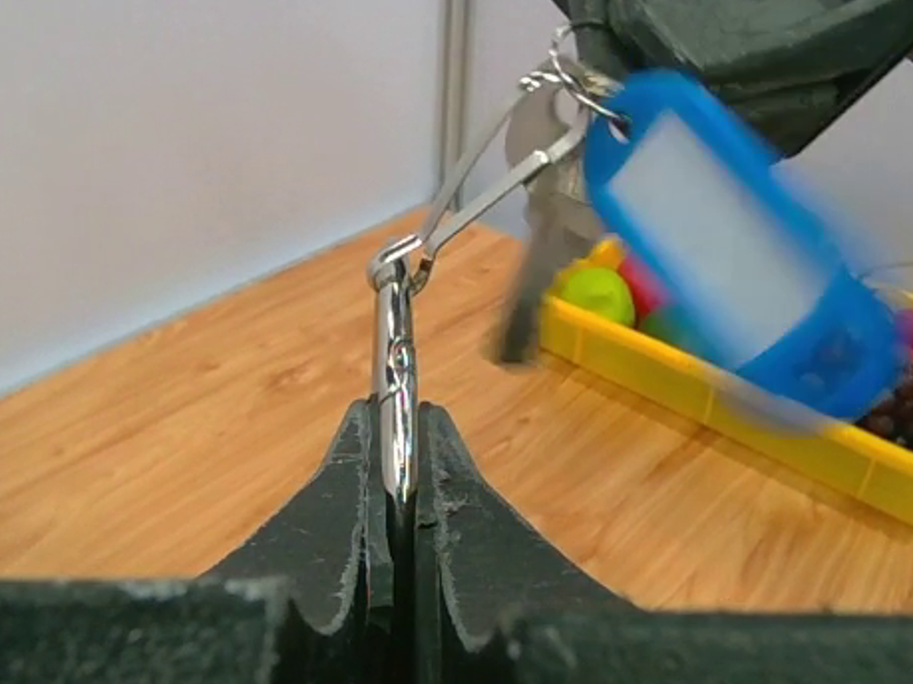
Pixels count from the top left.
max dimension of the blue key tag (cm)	4.7
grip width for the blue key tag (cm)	1.9
